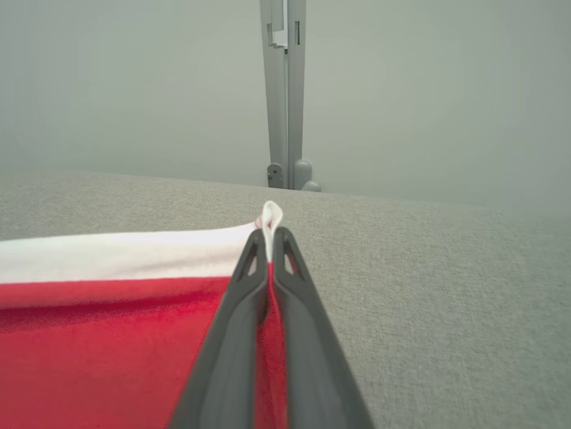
### From this vantage point, how far off is the spot at column 509, row 387?
Estimated at 181 mm.

### What's the camera depth reading for the spot at column 219, row 59?
It's about 527 mm away.

### What's the depth of the spot at column 459, row 43 in this frame?
460 mm or so.

### Which of the two, the spot at column 531, row 133 or the spot at column 401, row 282, is further from the camera?
The spot at column 531, row 133 is the farther one.

### how far away is the spot at column 257, row 37 from the camera in this shot
Maybe 496 mm.

### depth of the spot at column 519, row 99
Depth: 492 mm.

